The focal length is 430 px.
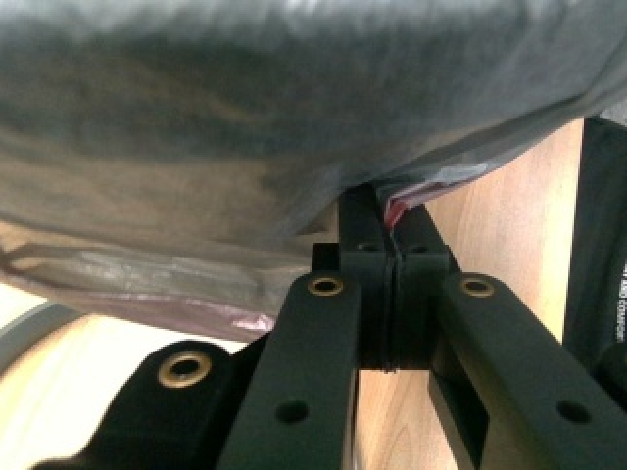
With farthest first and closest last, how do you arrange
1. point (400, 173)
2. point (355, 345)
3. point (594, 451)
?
point (400, 173) > point (355, 345) > point (594, 451)

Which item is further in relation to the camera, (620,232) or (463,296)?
(620,232)

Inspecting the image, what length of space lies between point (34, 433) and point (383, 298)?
0.28 metres

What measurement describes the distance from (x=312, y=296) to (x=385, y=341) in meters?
0.02

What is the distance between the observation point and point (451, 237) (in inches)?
12.01

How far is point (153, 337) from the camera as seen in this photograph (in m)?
0.28

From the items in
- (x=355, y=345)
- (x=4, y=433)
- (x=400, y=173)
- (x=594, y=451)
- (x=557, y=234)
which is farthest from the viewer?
(x=557, y=234)

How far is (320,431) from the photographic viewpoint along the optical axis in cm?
5.0

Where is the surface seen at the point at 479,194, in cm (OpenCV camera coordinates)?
(12.6, -3.1, 31.4)

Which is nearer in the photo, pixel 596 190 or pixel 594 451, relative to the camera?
pixel 594 451

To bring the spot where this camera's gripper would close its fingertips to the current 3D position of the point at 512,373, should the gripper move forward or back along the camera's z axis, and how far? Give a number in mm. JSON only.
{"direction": "back", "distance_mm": 51}

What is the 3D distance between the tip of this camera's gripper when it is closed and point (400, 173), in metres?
0.02

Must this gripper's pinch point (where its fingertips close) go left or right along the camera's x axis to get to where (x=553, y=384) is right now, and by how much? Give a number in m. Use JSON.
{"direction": "right", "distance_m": 0.017}

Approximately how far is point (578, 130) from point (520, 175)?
0.07m

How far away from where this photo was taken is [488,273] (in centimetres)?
29.8

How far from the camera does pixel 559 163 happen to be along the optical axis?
1.057 ft

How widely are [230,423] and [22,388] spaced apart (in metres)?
0.28

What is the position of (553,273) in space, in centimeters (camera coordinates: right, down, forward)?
(17.8, 2.8, 30.0)

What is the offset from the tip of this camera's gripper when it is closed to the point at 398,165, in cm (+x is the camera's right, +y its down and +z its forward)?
(0.9, -1.4, 0.7)

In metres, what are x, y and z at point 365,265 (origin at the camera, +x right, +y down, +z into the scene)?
(0.011, 0.006, 0.086)

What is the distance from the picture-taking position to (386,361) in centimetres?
9.3

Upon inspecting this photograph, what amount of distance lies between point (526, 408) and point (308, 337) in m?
0.03

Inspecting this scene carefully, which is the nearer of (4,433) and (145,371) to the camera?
(145,371)

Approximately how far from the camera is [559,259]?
302 mm

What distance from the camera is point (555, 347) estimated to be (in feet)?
0.20

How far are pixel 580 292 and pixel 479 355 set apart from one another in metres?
0.31

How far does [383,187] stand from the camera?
0.403ft
